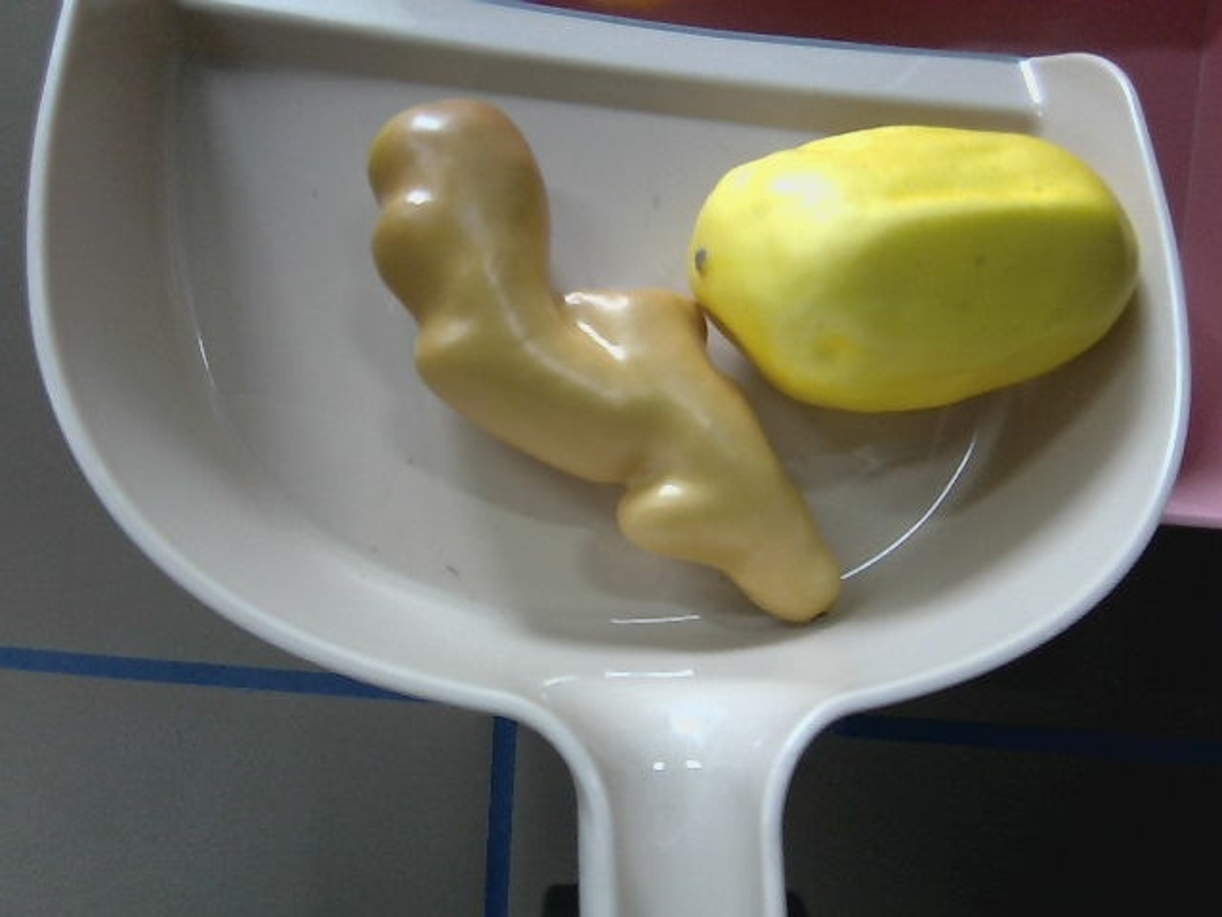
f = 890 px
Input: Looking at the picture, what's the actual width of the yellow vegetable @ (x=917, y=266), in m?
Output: Probably around 0.062 m.
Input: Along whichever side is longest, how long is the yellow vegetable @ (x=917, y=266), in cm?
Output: 9.3 cm.
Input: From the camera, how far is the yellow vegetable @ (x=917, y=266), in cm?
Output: Approximately 17.9 cm.
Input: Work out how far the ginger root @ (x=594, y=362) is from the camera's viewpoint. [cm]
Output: It's roughly 18.1 cm from the lens.
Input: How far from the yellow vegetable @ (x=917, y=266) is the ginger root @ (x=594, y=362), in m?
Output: I get 0.068 m.
